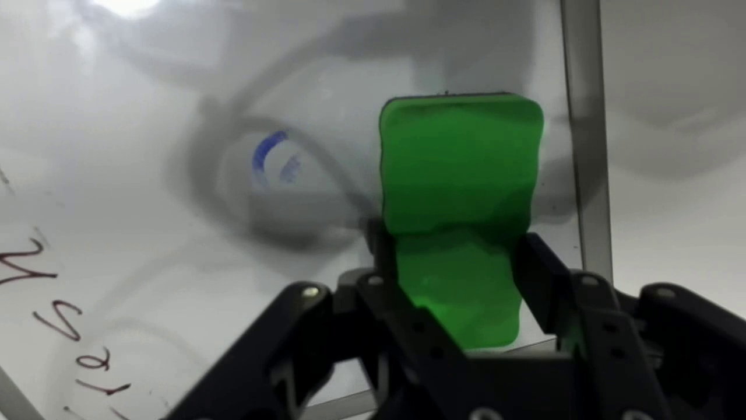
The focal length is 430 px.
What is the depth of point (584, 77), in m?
0.16
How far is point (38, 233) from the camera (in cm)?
16.5
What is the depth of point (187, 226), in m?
0.17
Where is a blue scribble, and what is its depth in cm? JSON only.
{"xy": [273, 140], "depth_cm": 16.0}
